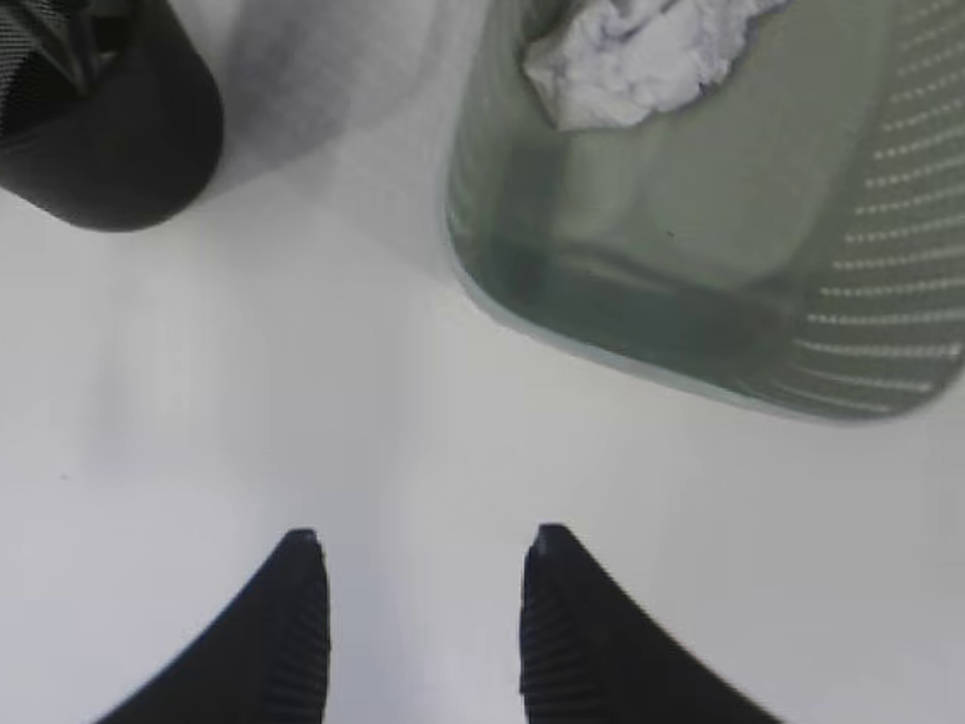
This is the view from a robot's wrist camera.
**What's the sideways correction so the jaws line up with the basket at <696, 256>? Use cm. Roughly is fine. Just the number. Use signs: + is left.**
-11

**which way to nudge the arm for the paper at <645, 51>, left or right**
right

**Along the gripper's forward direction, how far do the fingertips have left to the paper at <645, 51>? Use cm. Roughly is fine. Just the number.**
20

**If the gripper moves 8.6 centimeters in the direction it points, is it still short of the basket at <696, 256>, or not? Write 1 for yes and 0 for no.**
1

